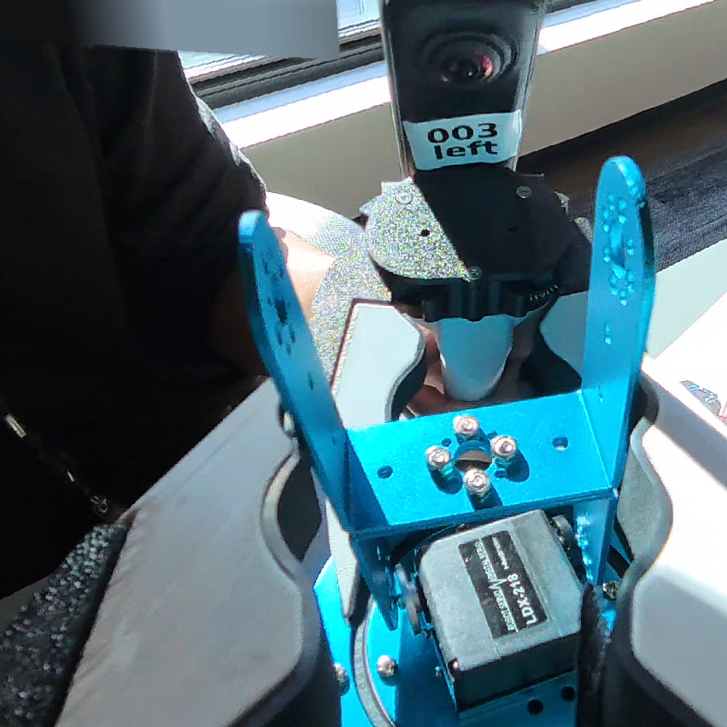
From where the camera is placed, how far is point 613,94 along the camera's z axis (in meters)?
2.023

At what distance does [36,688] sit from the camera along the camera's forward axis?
2.87 inches

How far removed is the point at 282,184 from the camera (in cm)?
173.1

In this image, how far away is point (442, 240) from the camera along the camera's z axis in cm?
24.0

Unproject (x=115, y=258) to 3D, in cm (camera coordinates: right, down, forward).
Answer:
(-12.5, -5.3, 40.2)

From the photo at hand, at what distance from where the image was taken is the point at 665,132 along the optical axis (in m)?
2.116

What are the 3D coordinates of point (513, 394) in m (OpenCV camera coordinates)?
(0.057, 0.012, 0.244)

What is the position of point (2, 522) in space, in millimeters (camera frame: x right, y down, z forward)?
(-181, 86, 389)

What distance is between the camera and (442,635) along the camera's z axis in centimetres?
16.7

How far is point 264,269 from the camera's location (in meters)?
0.101

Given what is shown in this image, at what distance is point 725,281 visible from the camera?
40.4cm

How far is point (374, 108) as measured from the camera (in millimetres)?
1727
